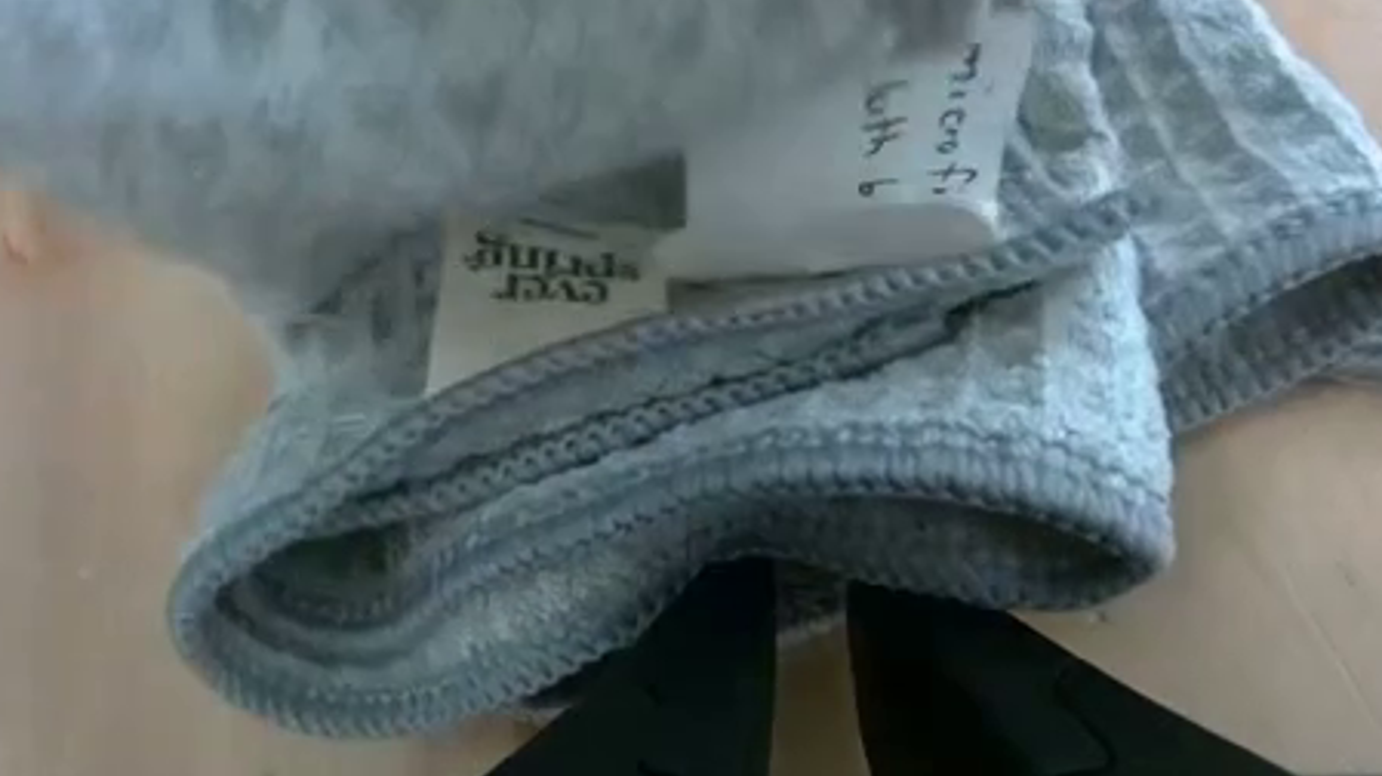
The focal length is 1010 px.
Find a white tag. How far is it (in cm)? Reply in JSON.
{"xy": [847, 183], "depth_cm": 7.8}
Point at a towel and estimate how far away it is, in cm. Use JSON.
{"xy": [897, 426], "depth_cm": 7.8}
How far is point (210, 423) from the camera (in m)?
0.15
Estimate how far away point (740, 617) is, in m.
0.08
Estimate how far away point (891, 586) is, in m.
0.09
